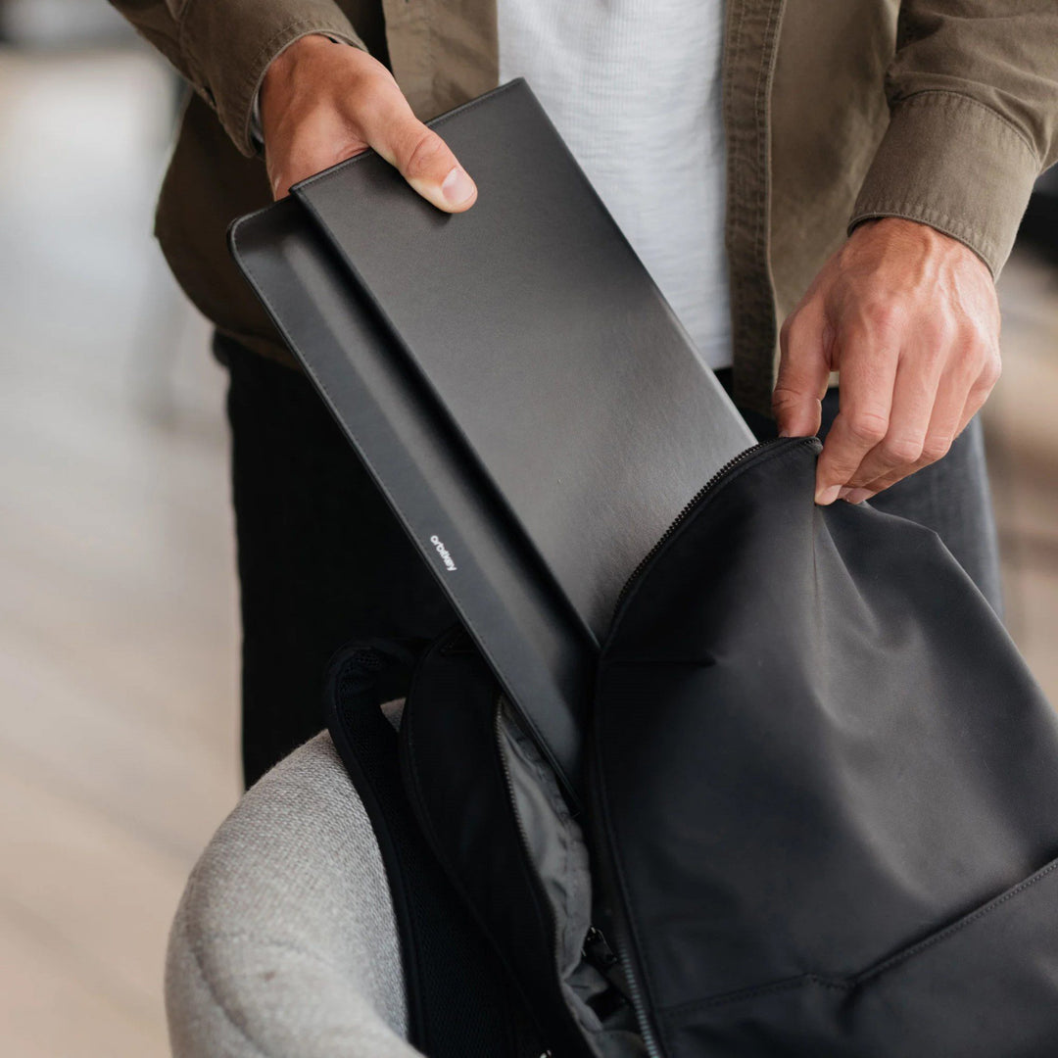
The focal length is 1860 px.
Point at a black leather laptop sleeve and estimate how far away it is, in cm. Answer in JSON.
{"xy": [501, 387], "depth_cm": 87.9}
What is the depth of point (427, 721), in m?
0.85
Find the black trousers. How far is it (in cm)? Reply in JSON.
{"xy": [379, 570], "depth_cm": 113.9}
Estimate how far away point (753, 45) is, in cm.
100.3
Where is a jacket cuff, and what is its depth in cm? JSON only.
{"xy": [952, 173], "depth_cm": 94.0}
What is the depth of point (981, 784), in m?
0.85
